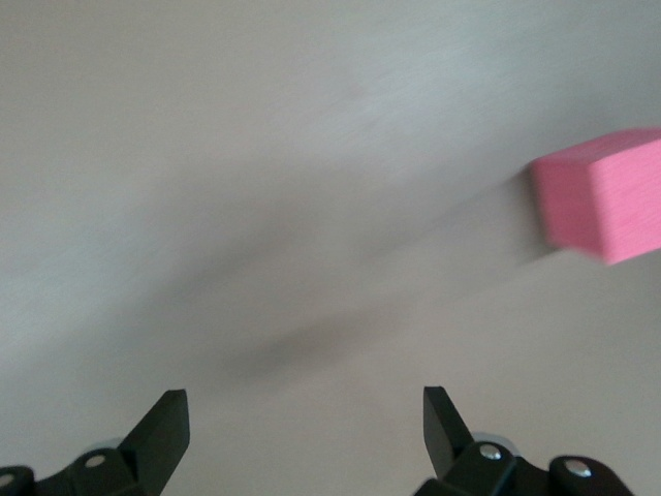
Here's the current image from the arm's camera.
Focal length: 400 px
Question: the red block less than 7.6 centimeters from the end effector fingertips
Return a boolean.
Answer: False

